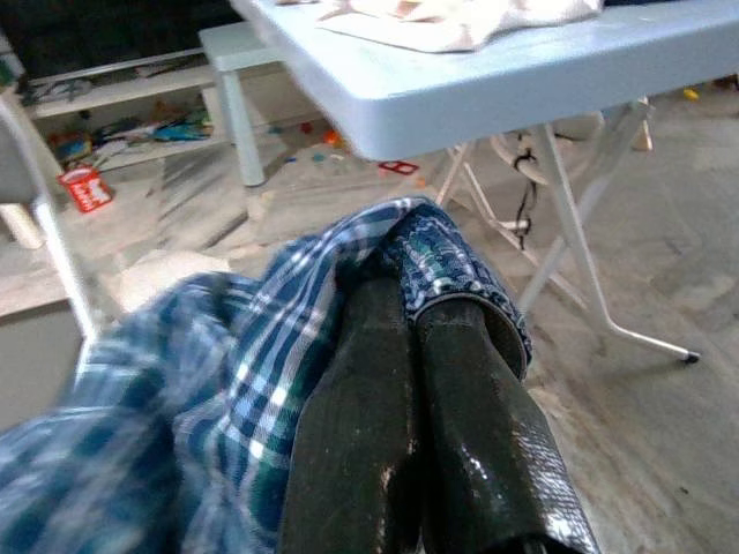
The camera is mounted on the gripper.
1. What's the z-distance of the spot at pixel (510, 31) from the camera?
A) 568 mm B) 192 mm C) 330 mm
C)
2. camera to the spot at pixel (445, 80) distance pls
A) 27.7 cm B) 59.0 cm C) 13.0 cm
A)
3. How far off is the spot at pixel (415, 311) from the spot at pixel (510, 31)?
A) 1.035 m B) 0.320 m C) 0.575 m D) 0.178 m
B)
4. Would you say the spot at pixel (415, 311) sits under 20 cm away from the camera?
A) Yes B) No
A)
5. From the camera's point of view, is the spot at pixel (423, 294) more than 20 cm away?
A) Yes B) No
B)
